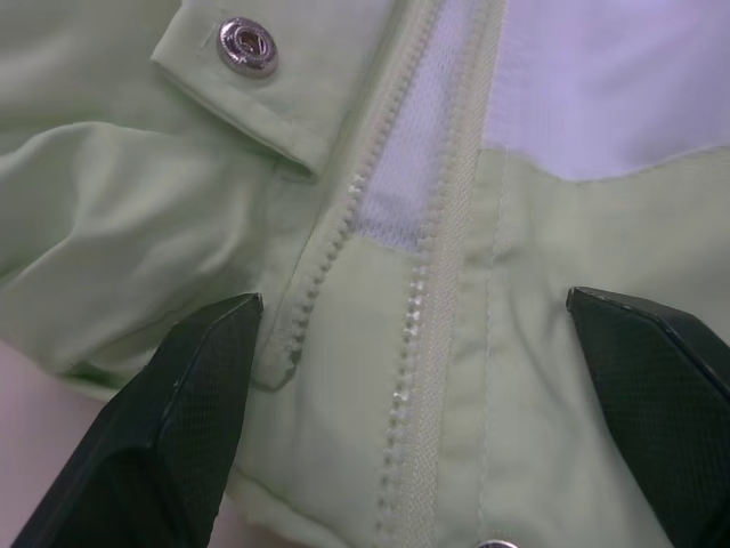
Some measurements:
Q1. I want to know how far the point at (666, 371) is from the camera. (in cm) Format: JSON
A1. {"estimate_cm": 7.3}

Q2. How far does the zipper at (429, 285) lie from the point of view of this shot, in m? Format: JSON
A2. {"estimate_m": 0.100}

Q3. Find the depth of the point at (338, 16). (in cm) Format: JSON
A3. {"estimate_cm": 10.3}

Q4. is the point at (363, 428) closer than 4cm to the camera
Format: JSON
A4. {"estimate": false}

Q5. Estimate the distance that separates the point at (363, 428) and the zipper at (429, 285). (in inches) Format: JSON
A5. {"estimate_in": 1.3}

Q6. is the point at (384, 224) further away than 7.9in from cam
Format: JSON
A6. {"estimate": false}

